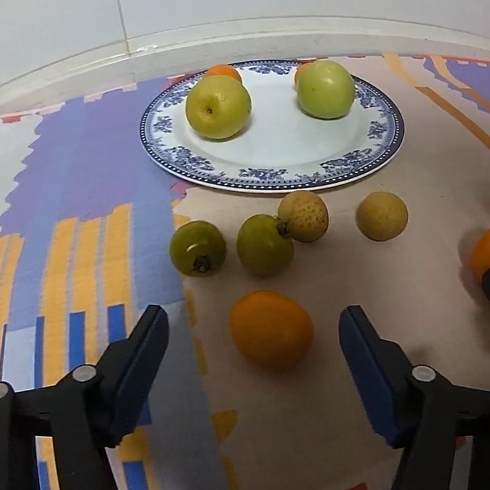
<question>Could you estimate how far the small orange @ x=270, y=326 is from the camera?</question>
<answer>11.6 centimetres.</answer>
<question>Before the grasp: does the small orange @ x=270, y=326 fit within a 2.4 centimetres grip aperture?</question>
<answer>No.</answer>
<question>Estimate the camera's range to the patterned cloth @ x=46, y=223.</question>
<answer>19.3 centimetres.</answer>
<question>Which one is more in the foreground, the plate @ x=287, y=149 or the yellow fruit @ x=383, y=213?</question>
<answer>The yellow fruit.</answer>
